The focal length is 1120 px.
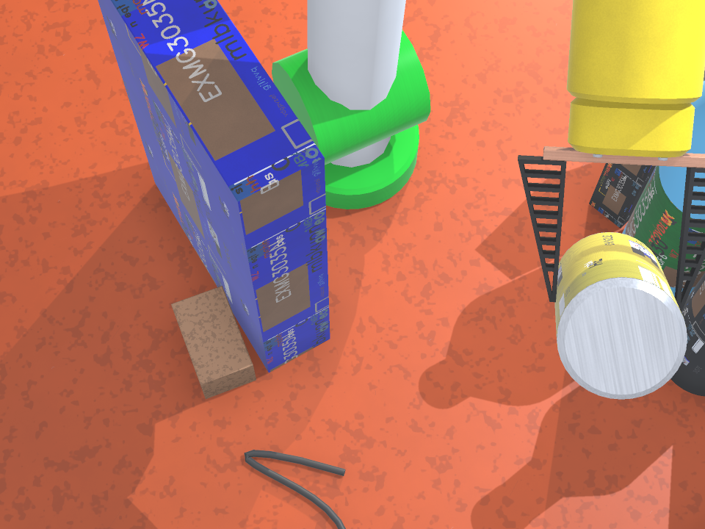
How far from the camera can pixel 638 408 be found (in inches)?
37.14

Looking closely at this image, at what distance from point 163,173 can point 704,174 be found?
435 millimetres

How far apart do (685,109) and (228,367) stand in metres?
0.461

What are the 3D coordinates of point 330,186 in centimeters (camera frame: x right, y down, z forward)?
(-1.9, -6.9, 99.3)

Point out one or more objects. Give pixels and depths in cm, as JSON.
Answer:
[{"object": "box", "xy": [230, 166], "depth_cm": 68.5}]

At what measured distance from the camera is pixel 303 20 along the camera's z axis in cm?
111.2

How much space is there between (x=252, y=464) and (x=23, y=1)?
21.07 inches

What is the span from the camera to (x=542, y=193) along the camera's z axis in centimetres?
103.0

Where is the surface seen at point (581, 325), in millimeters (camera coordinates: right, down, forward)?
(118, 31, 576)

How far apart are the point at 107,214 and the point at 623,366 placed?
22.83 inches

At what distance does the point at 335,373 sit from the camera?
95.5cm

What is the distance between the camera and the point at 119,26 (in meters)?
0.762

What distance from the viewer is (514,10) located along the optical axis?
3.671 feet

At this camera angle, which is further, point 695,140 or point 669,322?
point 695,140

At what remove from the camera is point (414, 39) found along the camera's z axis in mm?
1103

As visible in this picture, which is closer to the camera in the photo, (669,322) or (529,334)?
(669,322)

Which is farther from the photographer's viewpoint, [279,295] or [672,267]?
[672,267]

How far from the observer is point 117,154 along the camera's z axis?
1.045m
